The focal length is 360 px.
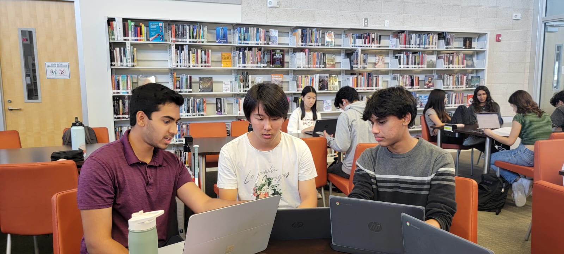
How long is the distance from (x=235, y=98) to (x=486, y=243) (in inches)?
147

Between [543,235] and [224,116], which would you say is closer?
[543,235]

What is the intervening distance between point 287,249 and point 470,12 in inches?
269

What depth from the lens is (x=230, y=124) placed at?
5496 mm

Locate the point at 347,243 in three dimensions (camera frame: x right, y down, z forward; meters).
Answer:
(0.21, 0.38, 1.16)

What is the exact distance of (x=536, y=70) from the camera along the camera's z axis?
689cm

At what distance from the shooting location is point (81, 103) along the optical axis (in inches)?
191

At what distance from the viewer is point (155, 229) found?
85 cm

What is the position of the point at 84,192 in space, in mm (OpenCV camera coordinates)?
(-668, 221, 1201)

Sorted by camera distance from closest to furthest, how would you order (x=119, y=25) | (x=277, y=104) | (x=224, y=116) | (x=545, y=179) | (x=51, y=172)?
1. (x=277, y=104)
2. (x=51, y=172)
3. (x=545, y=179)
4. (x=119, y=25)
5. (x=224, y=116)

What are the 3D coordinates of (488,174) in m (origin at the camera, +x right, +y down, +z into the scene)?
(2.17, 0.50, 3.75)

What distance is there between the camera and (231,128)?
445 centimetres

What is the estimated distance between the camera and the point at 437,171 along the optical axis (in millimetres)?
1397

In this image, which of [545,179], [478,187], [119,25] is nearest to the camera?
[545,179]

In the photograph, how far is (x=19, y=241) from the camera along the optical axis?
2846 millimetres

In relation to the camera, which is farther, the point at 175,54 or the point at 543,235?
the point at 175,54

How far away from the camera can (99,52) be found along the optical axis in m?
4.74

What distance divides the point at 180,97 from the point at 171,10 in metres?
4.02

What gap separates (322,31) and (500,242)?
3.82 m

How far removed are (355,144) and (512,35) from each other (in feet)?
18.7

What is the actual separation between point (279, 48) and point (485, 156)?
317 centimetres

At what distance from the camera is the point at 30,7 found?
4.52 metres
